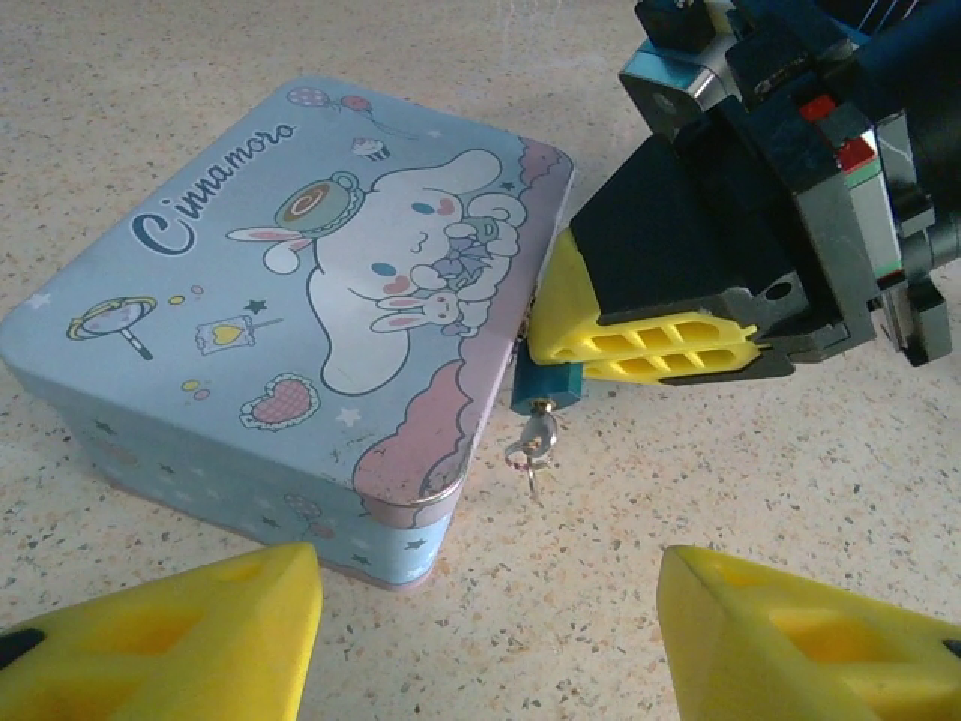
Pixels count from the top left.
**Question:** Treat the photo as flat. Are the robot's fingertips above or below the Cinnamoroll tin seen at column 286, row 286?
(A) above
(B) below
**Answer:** B

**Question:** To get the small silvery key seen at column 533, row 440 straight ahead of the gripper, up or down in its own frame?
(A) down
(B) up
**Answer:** A

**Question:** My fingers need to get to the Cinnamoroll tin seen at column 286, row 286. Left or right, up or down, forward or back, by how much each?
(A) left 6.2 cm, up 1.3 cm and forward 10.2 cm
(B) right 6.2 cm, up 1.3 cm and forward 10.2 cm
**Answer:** A

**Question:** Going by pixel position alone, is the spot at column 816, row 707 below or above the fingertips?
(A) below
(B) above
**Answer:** A

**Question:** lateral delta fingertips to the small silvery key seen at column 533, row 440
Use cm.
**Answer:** Right 1.6 cm.

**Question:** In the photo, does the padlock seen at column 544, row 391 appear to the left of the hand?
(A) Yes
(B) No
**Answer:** B

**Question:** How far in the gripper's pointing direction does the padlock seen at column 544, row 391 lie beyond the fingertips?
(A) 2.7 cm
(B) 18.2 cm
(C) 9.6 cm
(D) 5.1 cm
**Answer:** C

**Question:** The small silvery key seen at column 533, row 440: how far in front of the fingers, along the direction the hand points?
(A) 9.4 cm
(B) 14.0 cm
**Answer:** A

